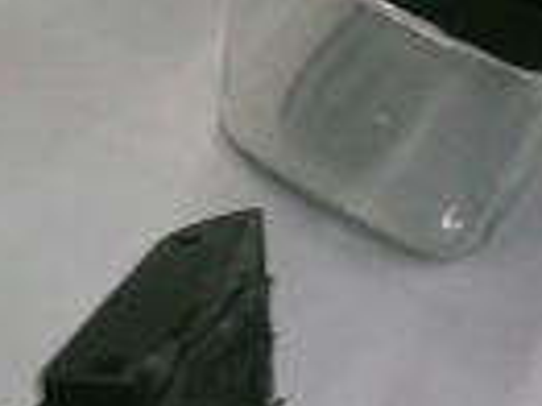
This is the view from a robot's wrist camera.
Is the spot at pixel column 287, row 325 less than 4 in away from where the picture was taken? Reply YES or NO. NO
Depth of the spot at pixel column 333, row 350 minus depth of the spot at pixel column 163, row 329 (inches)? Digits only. 4.2
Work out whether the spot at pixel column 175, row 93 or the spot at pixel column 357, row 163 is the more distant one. spot at pixel column 175, row 93
